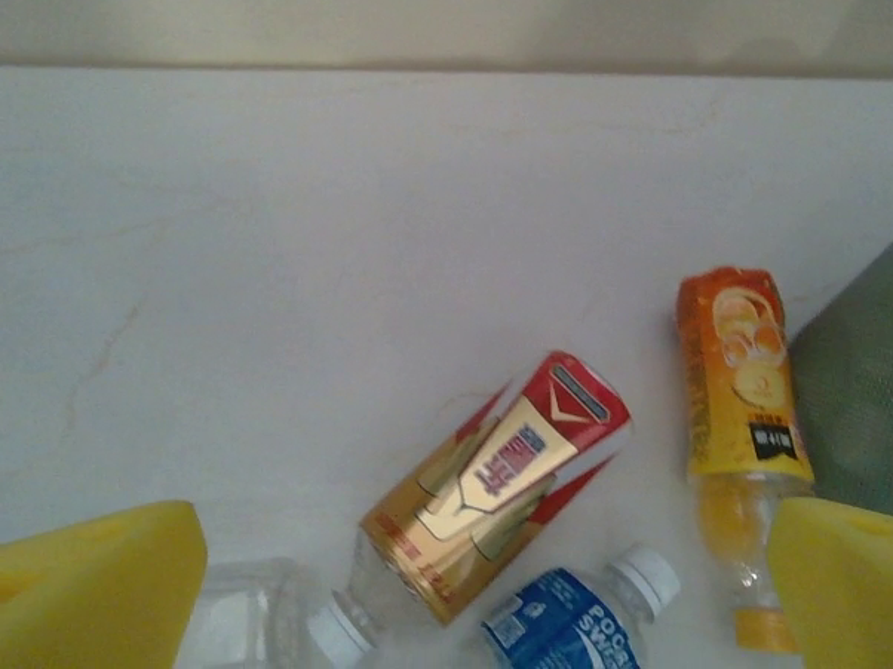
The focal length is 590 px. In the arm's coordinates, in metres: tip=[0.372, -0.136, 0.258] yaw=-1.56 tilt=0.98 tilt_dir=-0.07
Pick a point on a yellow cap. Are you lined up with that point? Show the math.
Yellow cap: at (763, 631)
Spot straight below the gripper: (439, 604)
Gap right in the picture ~ 0.154 m
Gap up in the picture ~ -0.012 m
Picture right, in the arm's axes = (cos(yaw), sin(yaw)) = (cos(-1.56), sin(-1.56)) = (0.011, -1.000)
Picture up, in the arm's axes = (-sin(yaw), cos(yaw)) = (1.000, 0.011)
Move = gap right * picture right + gap up * picture up = 0.154 * (0.011, -1.000) + (-0.012) * (1.000, 0.011) = (-0.010, -0.154) m
Goal = tip + move = (0.372, -0.136) + (-0.010, -0.154) = (0.362, -0.290) m
Length of the move = sqrt((-0.010)**2 + (-0.154)**2) = 0.154 m
Lined up (within 0.02 m)? 0.154 >= 0.02, so no
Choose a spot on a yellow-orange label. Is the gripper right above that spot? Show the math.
Yellow-orange label: at (730, 316)
Spot straight below the gripper: (439, 604)
Gap right in the picture ~ 0.162 m
Gap up in the picture ~ 0.146 m
Picture right, in the arm's axes = (cos(yaw), sin(yaw)) = (cos(-1.56), sin(-1.56)) = (0.011, -1.000)
Picture up, in the arm's axes = (-sin(yaw), cos(yaw)) = (1.000, 0.011)
Move = gap right * picture right + gap up * picture up = 0.162 * (0.011, -1.000) + 0.146 * (1.000, 0.011) = (0.148, -0.160) m
Goal = tip + move = (0.372, -0.136) + (0.148, -0.160) = (0.520, -0.296) m
Length of the move = sqrt(0.148**2 + (-0.160)**2) = 0.218 m
Lined up (within 0.02 m)? 0.218 >= 0.02, so no
